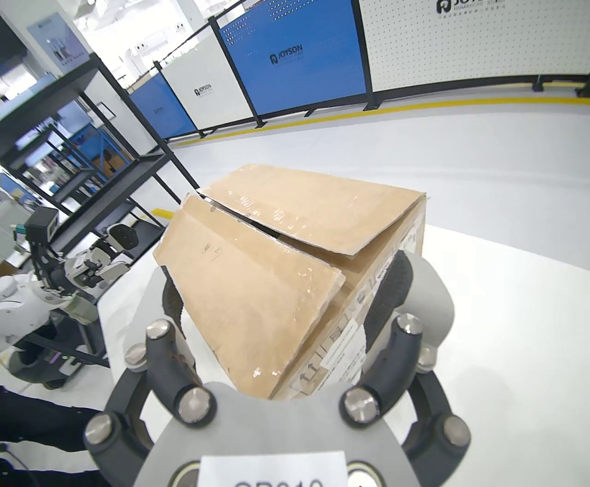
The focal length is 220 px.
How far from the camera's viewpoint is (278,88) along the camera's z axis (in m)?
2.383

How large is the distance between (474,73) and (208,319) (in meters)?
2.289

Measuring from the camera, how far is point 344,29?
5.366 feet

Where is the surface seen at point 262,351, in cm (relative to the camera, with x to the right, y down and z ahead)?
(-1.7, 8.7, 18.0)

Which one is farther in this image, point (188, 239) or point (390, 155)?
point (390, 155)

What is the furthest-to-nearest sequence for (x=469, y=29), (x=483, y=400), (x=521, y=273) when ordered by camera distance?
1. (x=469, y=29)
2. (x=521, y=273)
3. (x=483, y=400)

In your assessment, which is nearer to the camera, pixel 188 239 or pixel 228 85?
pixel 188 239

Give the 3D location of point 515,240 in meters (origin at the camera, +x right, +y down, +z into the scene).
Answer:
(0.931, -0.016, 0.821)

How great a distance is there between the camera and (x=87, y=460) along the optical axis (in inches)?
38.41

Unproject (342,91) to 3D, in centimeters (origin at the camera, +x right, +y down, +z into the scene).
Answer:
(57.1, -146.8, 206.3)

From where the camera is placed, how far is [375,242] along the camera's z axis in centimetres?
20.3

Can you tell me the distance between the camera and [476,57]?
1.348 m

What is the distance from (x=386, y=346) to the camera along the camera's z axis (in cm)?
7.0

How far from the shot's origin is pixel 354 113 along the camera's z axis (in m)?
2.095

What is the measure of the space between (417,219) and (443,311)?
174 millimetres

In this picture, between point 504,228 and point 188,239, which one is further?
point 504,228

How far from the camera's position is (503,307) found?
25.6 cm

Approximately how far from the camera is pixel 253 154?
2.407 metres

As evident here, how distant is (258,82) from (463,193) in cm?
241.1

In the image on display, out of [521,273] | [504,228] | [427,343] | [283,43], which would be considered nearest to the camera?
[427,343]

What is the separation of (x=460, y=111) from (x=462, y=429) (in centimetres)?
210.9

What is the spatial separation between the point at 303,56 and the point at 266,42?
41.3cm

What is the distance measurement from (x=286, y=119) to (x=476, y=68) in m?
1.928
